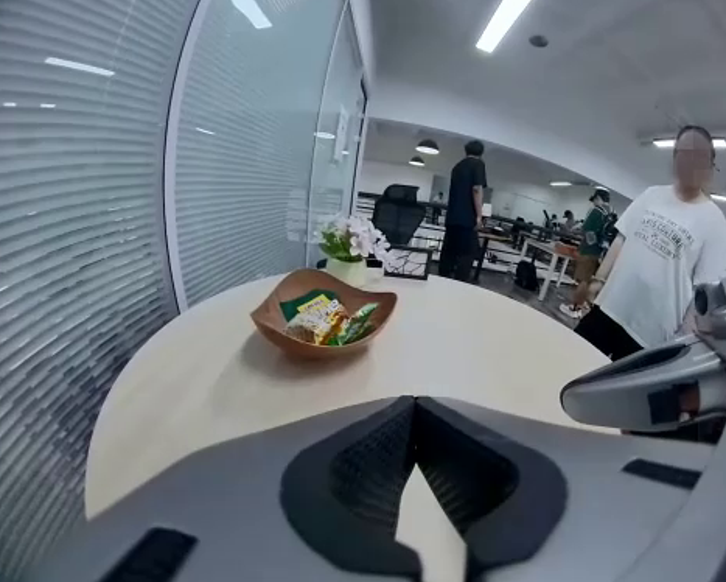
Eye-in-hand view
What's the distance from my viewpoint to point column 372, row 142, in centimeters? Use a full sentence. The range from the camera to point column 372, row 142 is 369.8 cm.
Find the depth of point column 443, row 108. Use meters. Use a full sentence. Point column 443, row 108 has a depth from the camera of 2.663 m.
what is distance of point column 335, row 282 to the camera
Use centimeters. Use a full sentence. Point column 335, row 282 sits 50.6 cm from the camera.
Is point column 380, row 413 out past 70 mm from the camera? Yep.
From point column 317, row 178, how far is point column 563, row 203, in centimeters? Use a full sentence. Between point column 317, row 178 and point column 563, row 203, the distance is 457.0 cm.
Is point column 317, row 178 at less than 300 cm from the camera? Yep.
